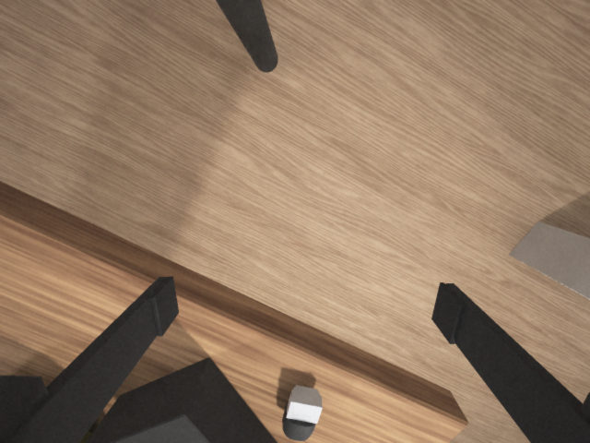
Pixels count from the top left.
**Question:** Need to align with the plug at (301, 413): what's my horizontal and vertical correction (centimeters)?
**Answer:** 0.0 centimetres to the left and 11.7 centimetres down, roughly.

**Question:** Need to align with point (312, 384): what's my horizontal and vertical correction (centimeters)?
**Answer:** 0.8 centimetres to the right and 11.0 centimetres down, roughly.

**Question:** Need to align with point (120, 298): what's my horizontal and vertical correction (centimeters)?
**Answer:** 12.4 centimetres to the left and 3.9 centimetres down, roughly.

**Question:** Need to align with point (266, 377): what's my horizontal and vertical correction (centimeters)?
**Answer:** 2.6 centimetres to the left and 10.6 centimetres down, roughly.

